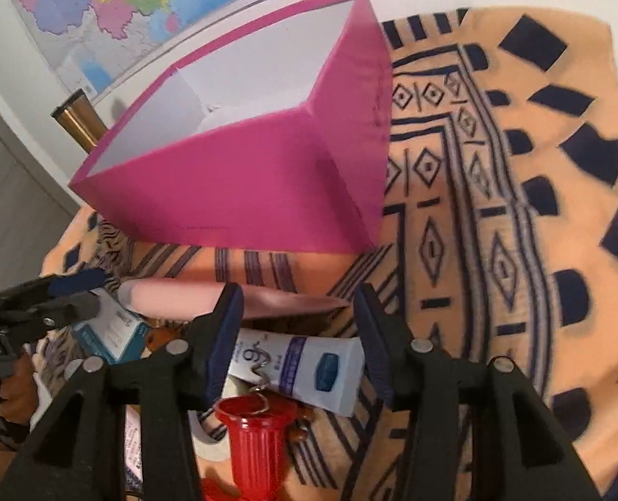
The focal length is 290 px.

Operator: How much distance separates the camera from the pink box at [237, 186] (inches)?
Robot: 5.7
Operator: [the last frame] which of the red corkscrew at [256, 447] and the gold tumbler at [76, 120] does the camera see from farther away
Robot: gold tumbler
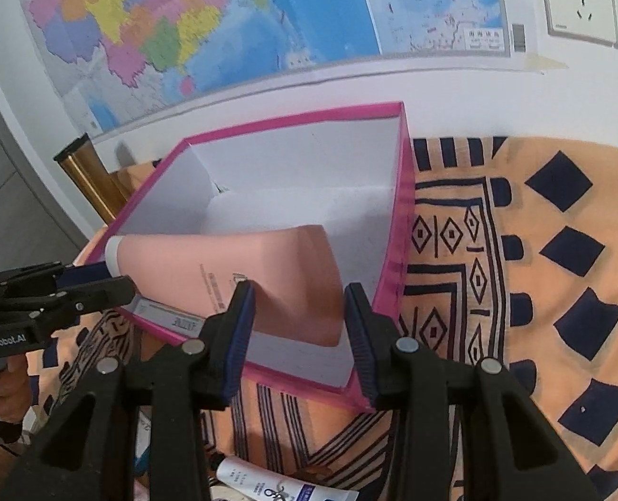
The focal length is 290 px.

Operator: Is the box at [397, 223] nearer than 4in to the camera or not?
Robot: no
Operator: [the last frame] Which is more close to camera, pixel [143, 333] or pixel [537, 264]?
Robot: pixel [537, 264]
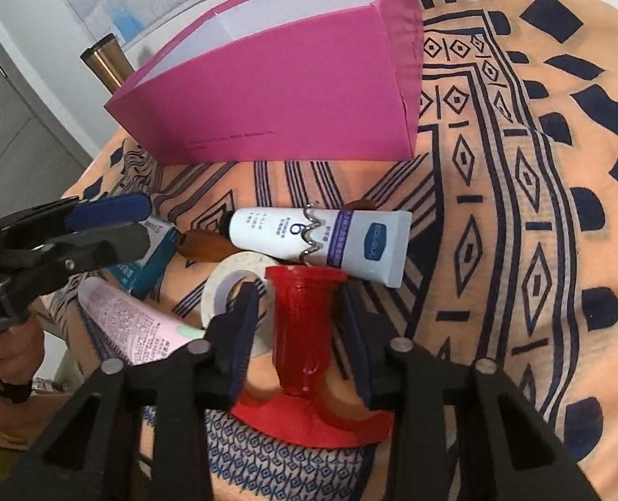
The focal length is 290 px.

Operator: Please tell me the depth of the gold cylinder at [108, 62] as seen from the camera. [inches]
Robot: 14.7
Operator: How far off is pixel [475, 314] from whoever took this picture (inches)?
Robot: 4.6
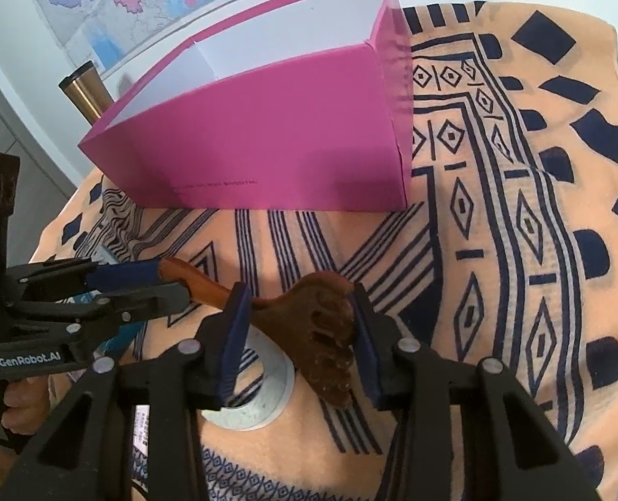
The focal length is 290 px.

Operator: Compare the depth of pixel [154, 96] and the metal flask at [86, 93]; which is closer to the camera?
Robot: pixel [154, 96]
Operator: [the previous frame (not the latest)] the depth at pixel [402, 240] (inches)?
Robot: 5.1
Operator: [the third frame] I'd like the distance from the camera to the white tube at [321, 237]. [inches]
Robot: 5.4
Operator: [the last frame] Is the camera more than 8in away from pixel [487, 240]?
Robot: no
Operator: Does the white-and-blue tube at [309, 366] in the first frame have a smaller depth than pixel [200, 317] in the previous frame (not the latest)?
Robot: yes
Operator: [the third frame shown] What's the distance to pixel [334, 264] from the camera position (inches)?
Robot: 5.2
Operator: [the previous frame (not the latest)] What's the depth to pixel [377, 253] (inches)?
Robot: 5.0
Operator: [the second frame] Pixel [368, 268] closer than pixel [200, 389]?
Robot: no
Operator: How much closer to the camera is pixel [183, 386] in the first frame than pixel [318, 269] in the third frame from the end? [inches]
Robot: 2.0
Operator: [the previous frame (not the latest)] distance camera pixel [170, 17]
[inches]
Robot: 15.1
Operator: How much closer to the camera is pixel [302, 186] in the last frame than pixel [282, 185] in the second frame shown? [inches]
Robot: 7.6
